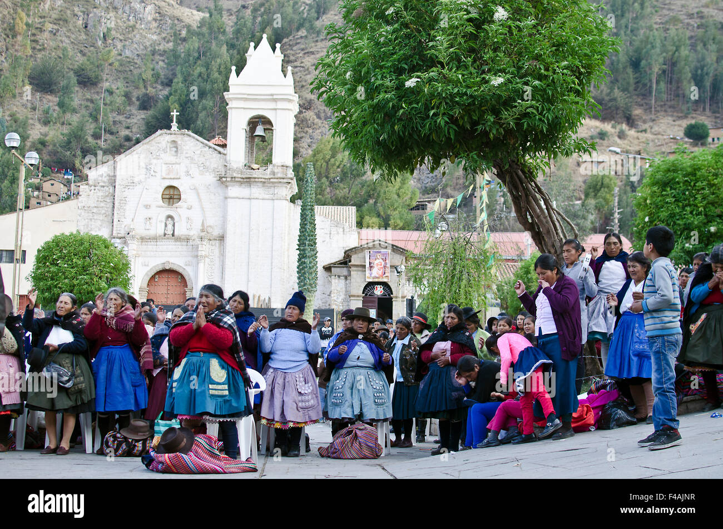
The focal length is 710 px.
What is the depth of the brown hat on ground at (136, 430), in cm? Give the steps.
Edges: (119, 430), (152, 430)
Real size ≈ 34.7 cm
Size in the image = 152 - 119 = 33 px
Depth = focal length * real size / size in the image = 710 * 34.7 / 33 = 746.6 cm
